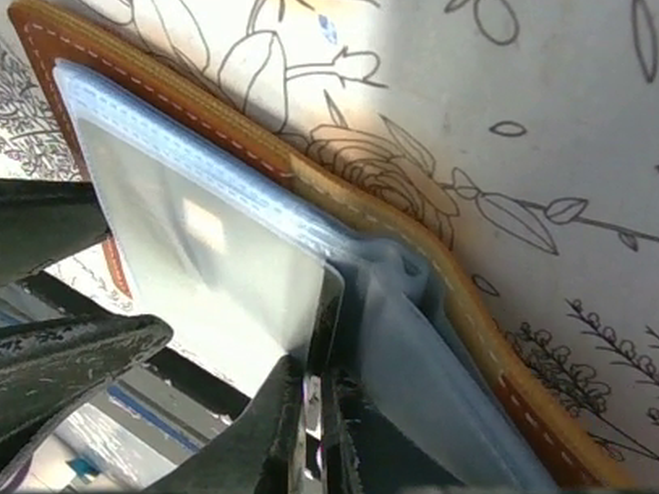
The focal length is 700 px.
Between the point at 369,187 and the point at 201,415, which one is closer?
the point at 369,187

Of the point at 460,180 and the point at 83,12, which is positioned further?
the point at 83,12

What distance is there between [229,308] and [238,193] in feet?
0.139

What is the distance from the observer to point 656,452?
10.7 cm

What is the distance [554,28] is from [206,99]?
0.059 metres

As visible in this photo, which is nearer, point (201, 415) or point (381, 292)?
point (381, 292)

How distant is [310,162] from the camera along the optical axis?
4.16 inches

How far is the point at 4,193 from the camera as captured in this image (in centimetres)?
13.8

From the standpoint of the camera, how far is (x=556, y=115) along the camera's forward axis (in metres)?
0.075

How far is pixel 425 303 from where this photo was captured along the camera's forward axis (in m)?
0.105

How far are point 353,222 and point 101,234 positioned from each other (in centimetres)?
7.7

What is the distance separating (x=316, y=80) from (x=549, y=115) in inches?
1.27

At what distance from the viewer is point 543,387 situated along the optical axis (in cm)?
10.7

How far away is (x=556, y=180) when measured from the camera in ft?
0.267

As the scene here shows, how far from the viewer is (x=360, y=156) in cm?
10.0

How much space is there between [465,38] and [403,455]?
0.051 meters

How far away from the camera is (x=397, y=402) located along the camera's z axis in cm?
11.4

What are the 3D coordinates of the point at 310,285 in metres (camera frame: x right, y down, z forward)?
(-0.003, 0.007, 0.118)

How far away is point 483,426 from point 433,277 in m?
0.023

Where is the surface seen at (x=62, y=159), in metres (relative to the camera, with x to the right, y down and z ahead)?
(-0.064, -0.021, 0.169)

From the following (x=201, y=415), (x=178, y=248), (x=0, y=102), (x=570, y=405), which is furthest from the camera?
(x=201, y=415)

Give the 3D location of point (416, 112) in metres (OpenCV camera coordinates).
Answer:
(0.011, -0.016, 0.087)

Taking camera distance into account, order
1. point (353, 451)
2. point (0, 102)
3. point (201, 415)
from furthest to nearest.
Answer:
point (201, 415) → point (0, 102) → point (353, 451)
